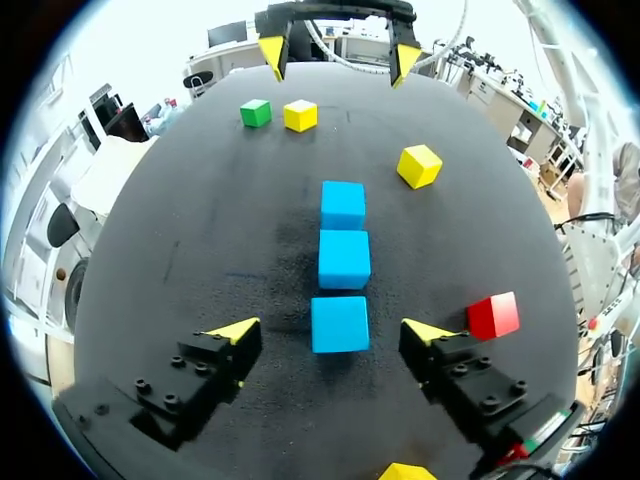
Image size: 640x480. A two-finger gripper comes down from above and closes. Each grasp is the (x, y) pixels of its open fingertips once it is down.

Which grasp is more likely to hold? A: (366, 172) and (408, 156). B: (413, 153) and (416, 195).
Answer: B

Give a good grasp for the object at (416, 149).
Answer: [[389, 182], [442, 169]]

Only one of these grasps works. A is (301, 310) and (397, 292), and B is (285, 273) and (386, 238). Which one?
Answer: B

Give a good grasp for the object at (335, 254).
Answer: [[304, 265], [379, 266]]

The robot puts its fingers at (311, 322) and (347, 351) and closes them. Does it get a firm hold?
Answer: No

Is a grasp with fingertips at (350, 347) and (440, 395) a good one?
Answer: No

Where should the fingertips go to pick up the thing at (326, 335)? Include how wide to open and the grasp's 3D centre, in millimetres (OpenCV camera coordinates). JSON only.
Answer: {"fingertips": [[297, 327], [376, 325]], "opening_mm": 51, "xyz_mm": [5, 52, 126]}

